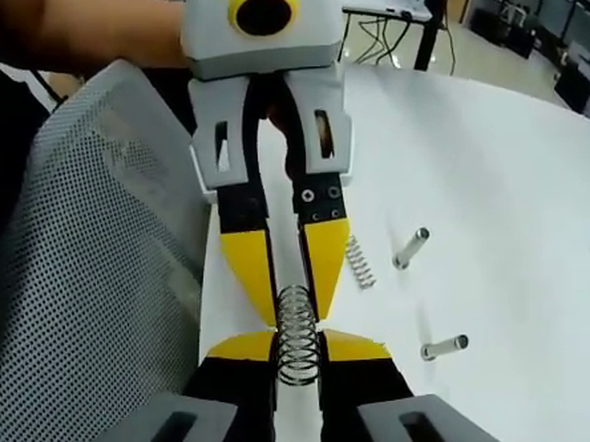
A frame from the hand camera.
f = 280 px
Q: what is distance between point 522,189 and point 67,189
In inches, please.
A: 22
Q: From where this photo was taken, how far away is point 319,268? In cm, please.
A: 13
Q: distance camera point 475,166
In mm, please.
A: 350
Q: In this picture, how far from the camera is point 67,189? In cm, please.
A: 16
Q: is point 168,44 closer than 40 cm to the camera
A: Yes
